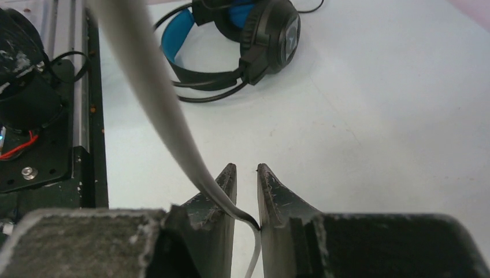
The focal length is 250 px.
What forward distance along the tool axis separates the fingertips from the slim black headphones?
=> It's 0.228 m.
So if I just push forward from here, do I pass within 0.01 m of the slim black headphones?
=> No.
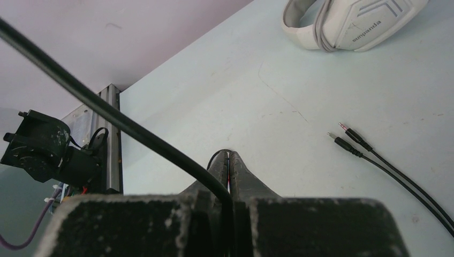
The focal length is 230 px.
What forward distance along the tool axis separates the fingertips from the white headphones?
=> It's 0.206 m.
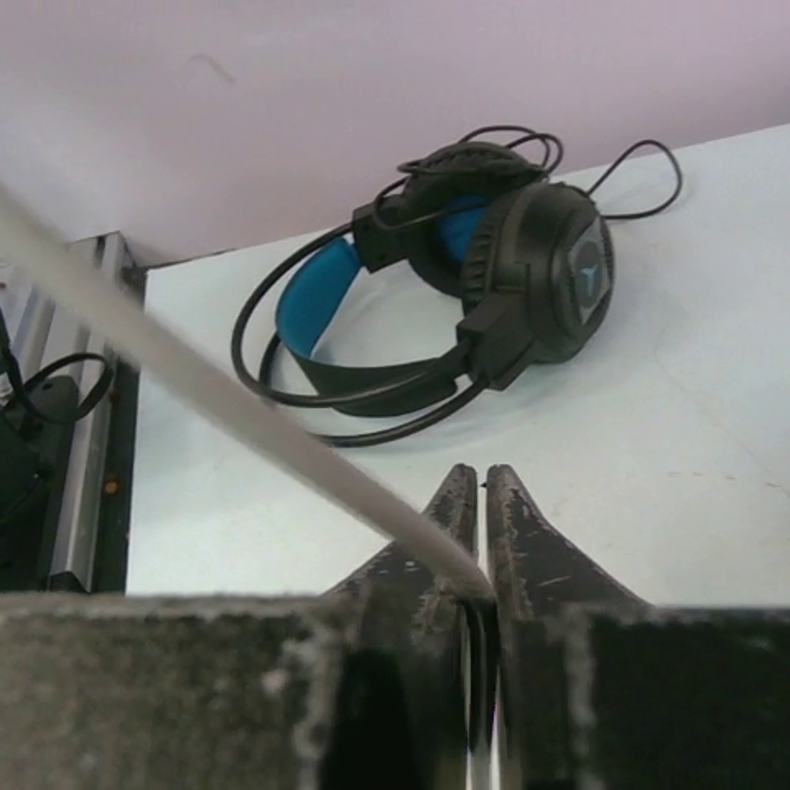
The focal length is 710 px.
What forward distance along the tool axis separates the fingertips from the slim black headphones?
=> It's 0.219 m.
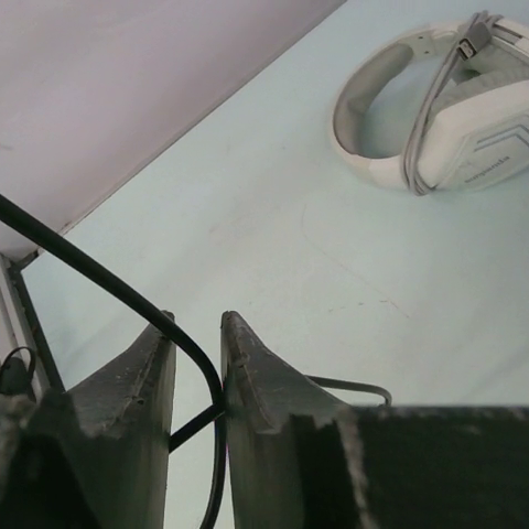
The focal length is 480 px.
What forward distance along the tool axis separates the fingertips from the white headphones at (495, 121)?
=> It's 0.227 m.
